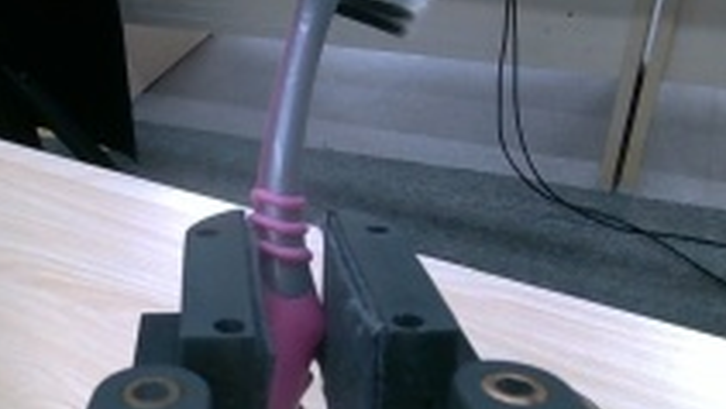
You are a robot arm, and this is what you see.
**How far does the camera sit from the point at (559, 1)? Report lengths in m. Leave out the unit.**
1.41

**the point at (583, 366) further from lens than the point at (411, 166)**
No.

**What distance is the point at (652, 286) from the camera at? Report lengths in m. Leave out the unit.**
1.41

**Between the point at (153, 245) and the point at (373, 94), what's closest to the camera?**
point at (153, 245)

